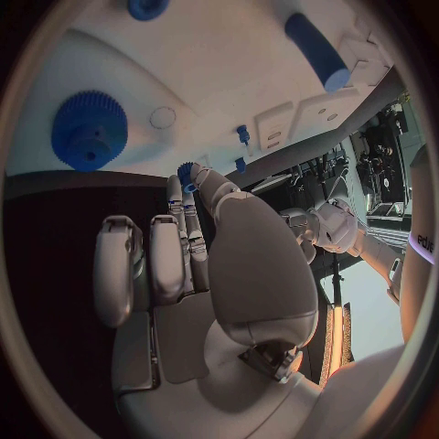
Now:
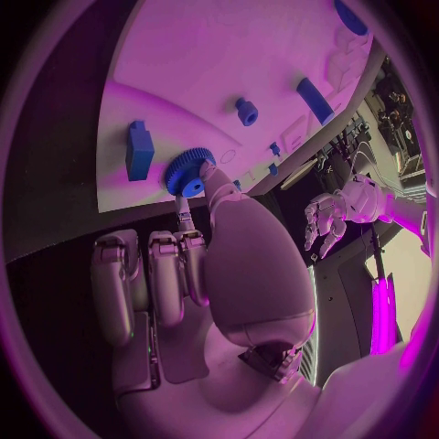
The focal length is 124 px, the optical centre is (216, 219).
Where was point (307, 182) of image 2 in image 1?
[277, 193]
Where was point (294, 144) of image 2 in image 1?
[270, 140]
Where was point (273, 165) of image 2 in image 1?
[240, 160]
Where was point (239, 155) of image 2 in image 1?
[186, 125]
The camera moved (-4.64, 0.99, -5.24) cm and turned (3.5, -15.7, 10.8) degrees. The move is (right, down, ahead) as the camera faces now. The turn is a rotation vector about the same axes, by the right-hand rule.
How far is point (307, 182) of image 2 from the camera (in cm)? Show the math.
Match in image 1: (277, 193)
Lens distortion: too large to triangulate
Depth by eye ≈ 197.8 cm
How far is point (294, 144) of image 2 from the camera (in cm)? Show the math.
Match in image 1: (270, 140)
Lens distortion: too large to triangulate
Depth by eye ≈ 22.0 cm
